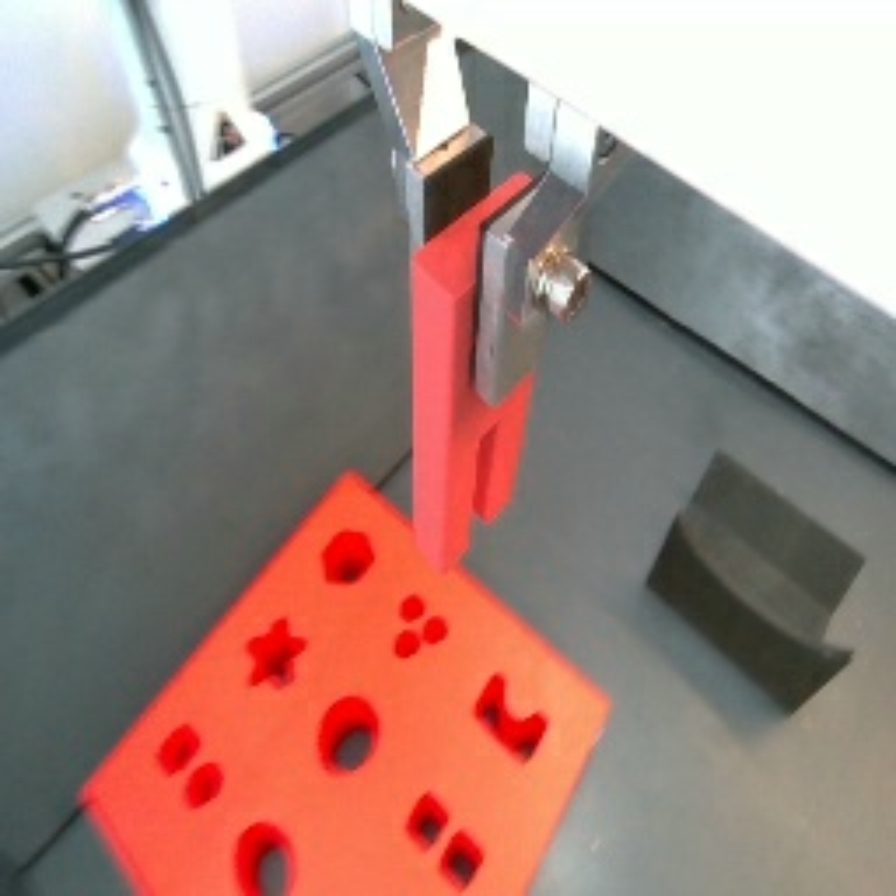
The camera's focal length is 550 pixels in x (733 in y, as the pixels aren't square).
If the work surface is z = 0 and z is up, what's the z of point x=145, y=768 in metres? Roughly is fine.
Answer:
roughly 0.05 meters
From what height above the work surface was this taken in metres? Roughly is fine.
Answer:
roughly 0.40 meters
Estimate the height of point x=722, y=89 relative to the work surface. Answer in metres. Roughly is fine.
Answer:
roughly 0.36 meters
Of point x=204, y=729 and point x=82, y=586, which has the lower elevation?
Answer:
point x=204, y=729
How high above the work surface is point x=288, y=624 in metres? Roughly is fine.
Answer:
roughly 0.05 meters
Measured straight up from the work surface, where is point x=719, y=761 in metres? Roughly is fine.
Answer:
roughly 0.00 meters
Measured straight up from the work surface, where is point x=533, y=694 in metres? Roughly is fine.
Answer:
roughly 0.05 meters
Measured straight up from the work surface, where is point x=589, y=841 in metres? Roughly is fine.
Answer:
roughly 0.00 meters
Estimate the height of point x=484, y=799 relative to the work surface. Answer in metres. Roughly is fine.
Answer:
roughly 0.05 meters
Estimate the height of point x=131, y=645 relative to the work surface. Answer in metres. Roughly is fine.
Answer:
roughly 0.04 meters
